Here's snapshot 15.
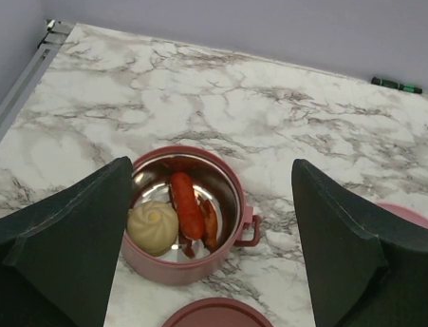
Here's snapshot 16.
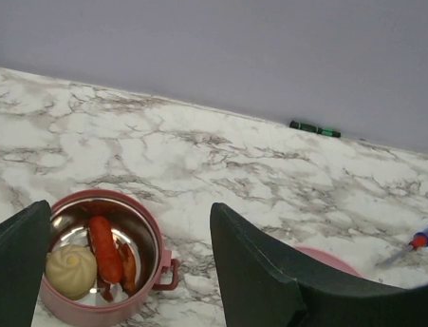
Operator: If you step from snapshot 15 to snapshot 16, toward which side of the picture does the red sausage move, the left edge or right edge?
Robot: Left edge.
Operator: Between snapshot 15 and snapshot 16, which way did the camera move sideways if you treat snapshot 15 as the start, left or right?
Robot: Right.
